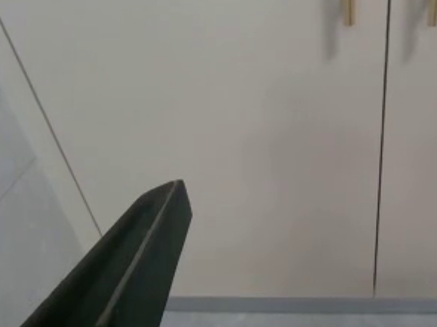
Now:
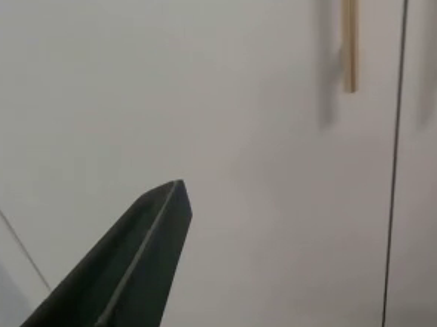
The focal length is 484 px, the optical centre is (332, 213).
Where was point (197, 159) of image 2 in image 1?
[224, 87]
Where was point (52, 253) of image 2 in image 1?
[98, 175]
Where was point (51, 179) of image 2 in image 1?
[103, 105]
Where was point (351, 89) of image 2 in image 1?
[348, 23]
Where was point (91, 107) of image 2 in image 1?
[141, 40]
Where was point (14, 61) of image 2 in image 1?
[83, 1]
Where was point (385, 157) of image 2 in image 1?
[376, 86]
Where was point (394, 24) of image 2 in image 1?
out of view
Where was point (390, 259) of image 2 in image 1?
[381, 182]
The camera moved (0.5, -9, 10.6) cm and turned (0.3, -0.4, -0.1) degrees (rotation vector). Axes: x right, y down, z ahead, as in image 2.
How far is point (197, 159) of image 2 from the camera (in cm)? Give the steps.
Match in image 1: (224, 87)
Lens distortion: small
Without the rotation = (224, 87) rotated by (-0.3, 0.4, 0.1) degrees = (228, 90)
Parallax in y = 90 - 159 = -69 px
Pixels from centre = 90 - 213 = -123 px
Depth = (focal length * move down - pixels from centre * move ahead) / parallax = (484 * (-9) - (-123) * 10.6) / (-69) = (-4356 - (-1303.8)) / (-69) = -3052.2 / (-69) = 44.2 cm
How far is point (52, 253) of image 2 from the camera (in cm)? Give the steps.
Match in image 1: (98, 175)
Lens distortion: small
Without the rotation = (98, 175) rotated by (-0.3, 0.4, 0.1) degrees = (102, 177)
Parallax in y = 177 - 253 = -76 px
Pixels from centre = 177 - 213 = -36 px
Depth = (focal length * move down - pixels from centre * move ahead) / parallax = (484 * (-9) - (-36) * 10.6) / (-76) = (-4356 - (-381.6)) / (-76) = -3974.4 / (-76) = 52.3 cm
